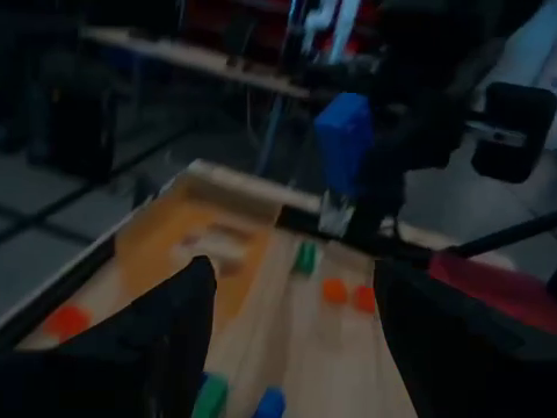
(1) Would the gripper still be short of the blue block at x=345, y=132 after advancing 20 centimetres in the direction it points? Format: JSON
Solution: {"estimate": false}
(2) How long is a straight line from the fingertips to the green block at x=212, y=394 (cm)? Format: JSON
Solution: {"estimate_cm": 29.5}
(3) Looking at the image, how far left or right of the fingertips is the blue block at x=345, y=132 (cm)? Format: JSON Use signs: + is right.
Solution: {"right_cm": 3.7}
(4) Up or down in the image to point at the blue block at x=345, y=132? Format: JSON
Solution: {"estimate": "up"}
